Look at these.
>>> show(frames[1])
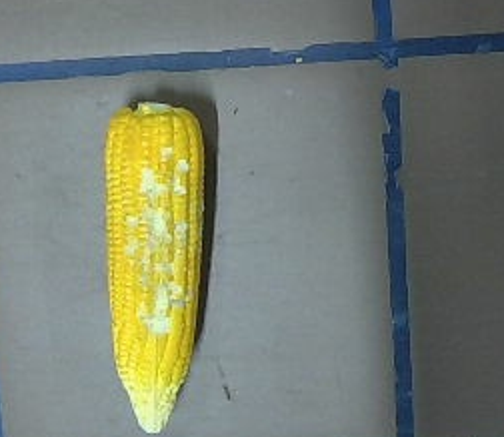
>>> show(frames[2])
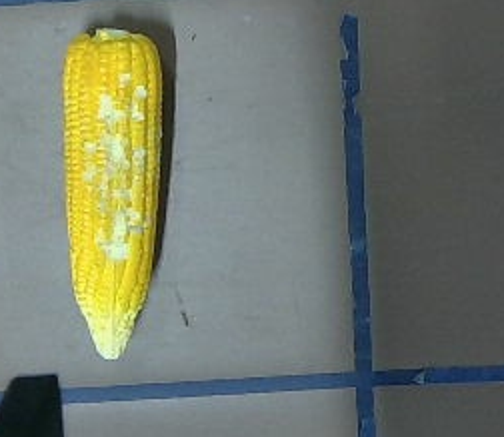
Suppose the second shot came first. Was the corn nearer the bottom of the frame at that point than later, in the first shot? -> No.
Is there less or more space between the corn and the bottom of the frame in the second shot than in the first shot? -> More.
